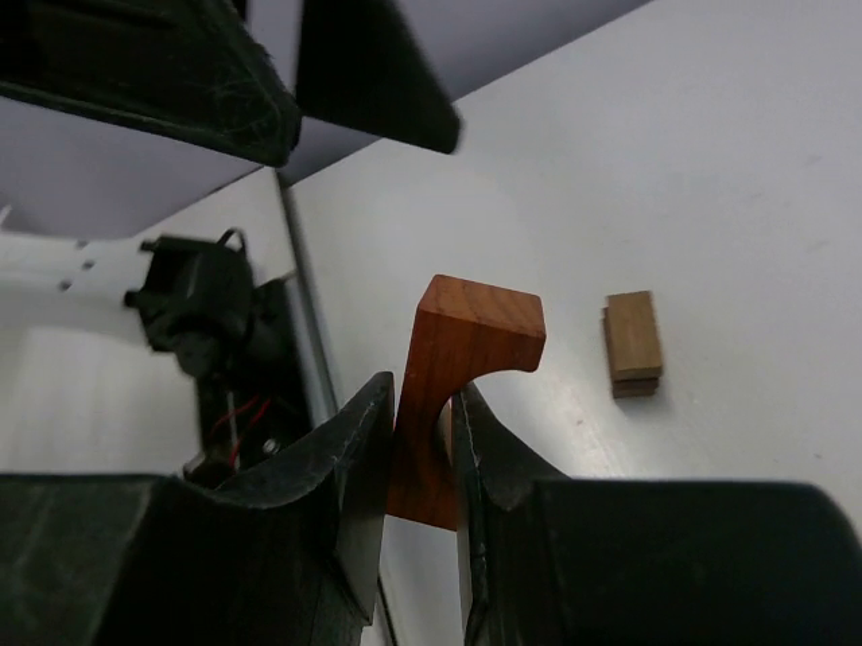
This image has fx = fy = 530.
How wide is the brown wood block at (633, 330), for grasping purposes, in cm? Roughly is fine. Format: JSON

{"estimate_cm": 3}

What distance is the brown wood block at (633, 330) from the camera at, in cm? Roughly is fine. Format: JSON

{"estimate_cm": 35}

